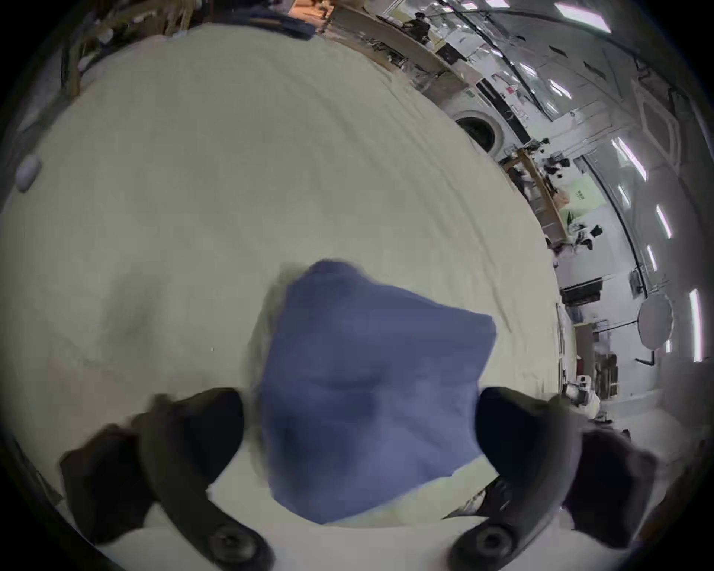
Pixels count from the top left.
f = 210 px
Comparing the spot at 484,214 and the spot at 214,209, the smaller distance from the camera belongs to the spot at 214,209.
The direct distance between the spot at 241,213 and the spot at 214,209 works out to 0.02 m.
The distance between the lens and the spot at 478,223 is 0.36 m.
